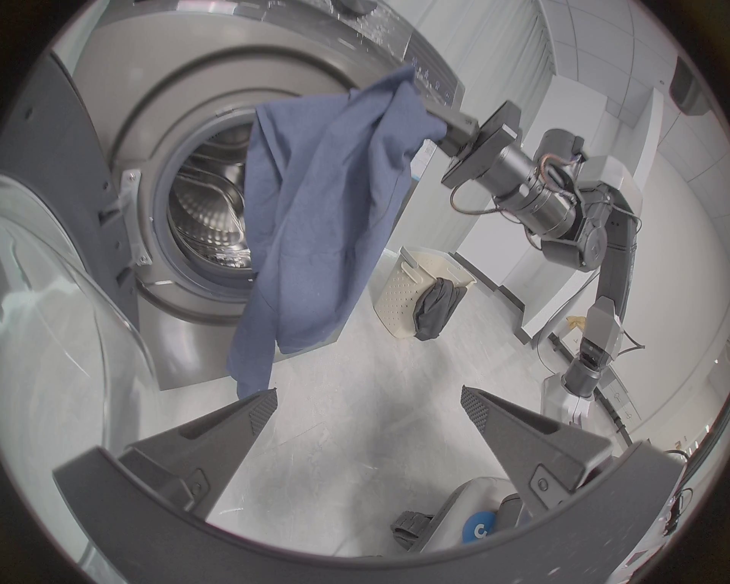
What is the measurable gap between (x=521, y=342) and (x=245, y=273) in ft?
6.665

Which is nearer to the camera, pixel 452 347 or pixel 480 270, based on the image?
pixel 452 347

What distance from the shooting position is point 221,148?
330 millimetres

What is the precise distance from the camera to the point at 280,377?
529 millimetres

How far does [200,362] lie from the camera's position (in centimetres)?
36.2

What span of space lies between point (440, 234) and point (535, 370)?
1.506 m

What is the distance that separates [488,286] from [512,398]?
167.3 cm

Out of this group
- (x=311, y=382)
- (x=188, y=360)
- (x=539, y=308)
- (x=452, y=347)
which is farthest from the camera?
(x=539, y=308)

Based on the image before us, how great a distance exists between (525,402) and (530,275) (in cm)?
175.8

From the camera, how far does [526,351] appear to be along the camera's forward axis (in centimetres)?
136.0

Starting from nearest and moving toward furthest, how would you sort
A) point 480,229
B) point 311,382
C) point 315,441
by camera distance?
point 315,441 < point 311,382 < point 480,229

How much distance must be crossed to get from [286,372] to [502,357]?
130.8 cm

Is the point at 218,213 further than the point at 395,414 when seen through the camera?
No

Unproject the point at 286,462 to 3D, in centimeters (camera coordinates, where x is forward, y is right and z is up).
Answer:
(36.7, -19.1, -41.5)

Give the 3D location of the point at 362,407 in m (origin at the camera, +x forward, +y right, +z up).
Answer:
(0.561, -0.010, -0.359)

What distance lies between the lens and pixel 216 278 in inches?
12.23

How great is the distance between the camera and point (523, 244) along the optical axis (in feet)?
5.938

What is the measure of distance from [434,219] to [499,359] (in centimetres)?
124.4

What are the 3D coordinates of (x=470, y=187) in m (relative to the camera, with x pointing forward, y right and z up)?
(1.575, 0.981, 0.974)

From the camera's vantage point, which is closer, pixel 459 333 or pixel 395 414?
pixel 395 414

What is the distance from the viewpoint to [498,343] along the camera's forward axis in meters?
1.251

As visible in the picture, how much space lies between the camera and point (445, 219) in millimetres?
1746

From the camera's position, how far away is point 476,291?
6.156ft
